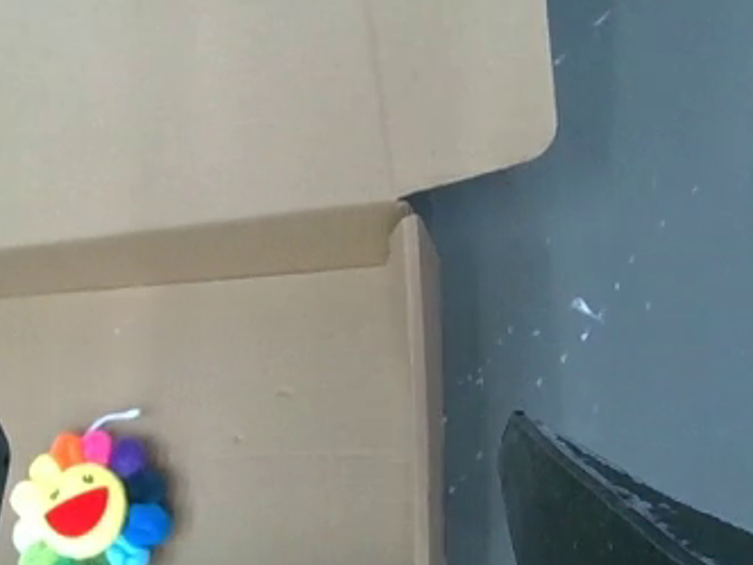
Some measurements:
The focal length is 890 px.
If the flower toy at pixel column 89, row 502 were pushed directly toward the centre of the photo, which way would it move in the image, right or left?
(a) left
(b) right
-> (b) right
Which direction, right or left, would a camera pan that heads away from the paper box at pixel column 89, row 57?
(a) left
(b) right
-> (b) right
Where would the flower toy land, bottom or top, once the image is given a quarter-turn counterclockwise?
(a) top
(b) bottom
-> (b) bottom
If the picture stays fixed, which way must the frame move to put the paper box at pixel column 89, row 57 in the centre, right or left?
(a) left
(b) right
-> (a) left
